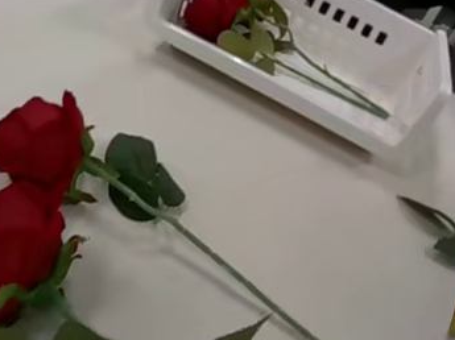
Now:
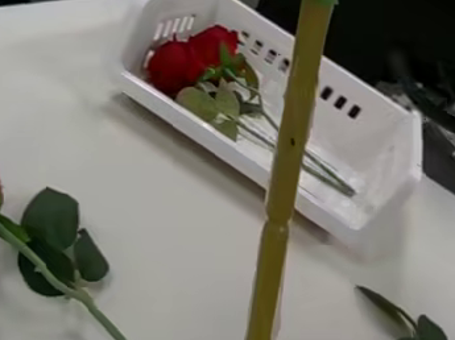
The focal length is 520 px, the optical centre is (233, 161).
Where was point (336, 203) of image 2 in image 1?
[372, 124]
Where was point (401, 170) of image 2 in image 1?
[431, 89]
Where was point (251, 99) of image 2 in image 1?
[281, 36]
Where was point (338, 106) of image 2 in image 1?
[365, 34]
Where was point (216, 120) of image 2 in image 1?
[254, 59]
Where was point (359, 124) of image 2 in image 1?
[387, 49]
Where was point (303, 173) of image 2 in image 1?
[338, 100]
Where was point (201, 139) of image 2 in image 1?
[243, 77]
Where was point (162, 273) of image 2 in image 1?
[228, 196]
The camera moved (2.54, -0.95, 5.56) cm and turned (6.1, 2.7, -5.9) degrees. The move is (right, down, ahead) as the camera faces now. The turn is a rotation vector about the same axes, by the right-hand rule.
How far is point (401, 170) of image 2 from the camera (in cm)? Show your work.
In image 1: (431, 89)
Lens distortion: small
Corrected for the turn = (431, 89) rotated by (-6.1, -2.7, 5.9) degrees = (406, 164)
Disparity in y = 164 - 170 = -6 px, too small to triangulate
Depth by eye: about 59.4 cm
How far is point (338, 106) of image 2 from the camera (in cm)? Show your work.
In image 1: (365, 34)
Lens distortion: small
Corrected for the turn = (365, 34) rotated by (-6.1, -2.7, 5.9) degrees = (346, 105)
Disparity in x = 346 - 338 = 8 px, too small to triangulate
Depth by eye: about 78.2 cm
